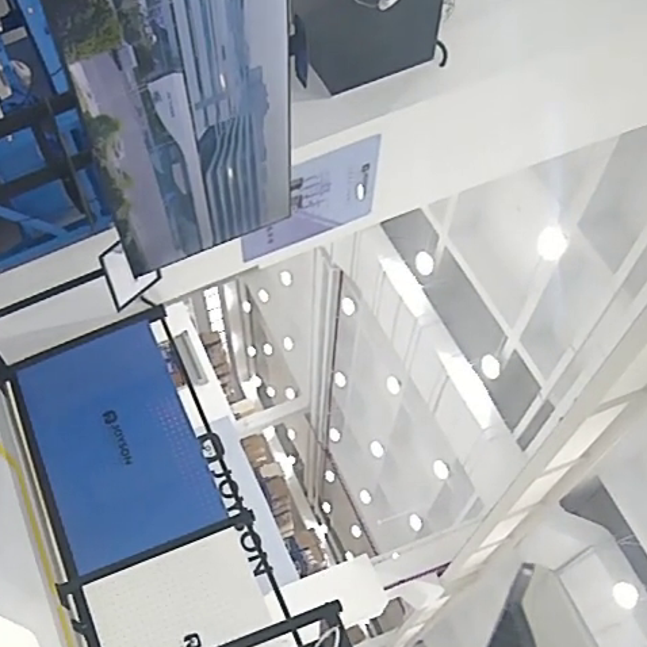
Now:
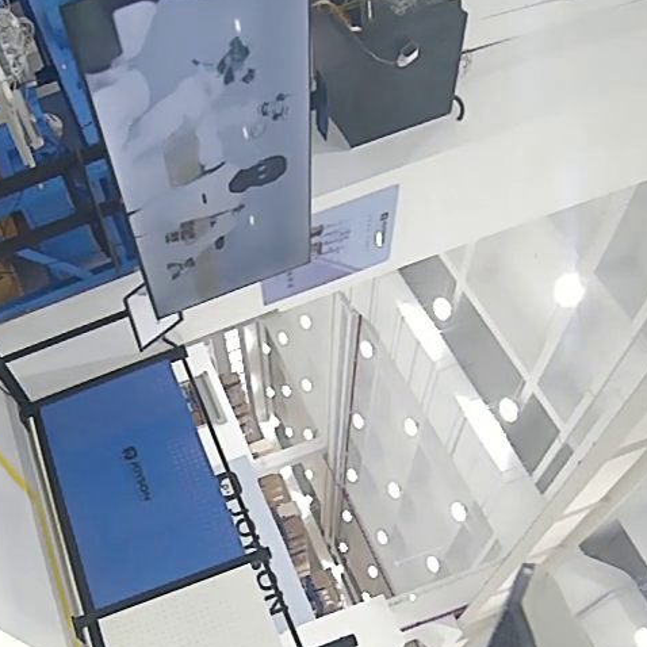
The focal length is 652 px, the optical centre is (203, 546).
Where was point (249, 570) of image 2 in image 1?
[233, 533]
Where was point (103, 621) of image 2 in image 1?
[88, 588]
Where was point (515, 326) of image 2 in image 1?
[497, 281]
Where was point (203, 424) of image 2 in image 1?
[184, 385]
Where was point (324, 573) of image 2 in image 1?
[307, 533]
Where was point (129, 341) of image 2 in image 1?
[106, 301]
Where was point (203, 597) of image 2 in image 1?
[187, 561]
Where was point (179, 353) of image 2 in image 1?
[158, 313]
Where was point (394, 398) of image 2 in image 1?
[377, 356]
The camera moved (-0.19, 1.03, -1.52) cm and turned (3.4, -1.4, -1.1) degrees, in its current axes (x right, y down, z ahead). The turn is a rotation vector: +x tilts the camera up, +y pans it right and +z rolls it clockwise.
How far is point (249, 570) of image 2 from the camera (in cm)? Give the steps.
In image 1: (233, 533)
Lens distortion: small
Without the rotation = (233, 533) rotated by (-3.4, 1.4, 1.1) degrees = (249, 572)
Parallax in y = 572 − 570 = 2 px, too small to triangulate
Depth by eye ≈ 352.9 cm
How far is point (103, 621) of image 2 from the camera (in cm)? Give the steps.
In image 1: (88, 588)
Lens distortion: small
Without the rotation = (88, 588) rotated by (-3.4, 1.4, 1.1) degrees = (103, 625)
Parallax in y = 625 − 621 = 4 px, too small to triangulate
Depth by eye ≈ 358.0 cm
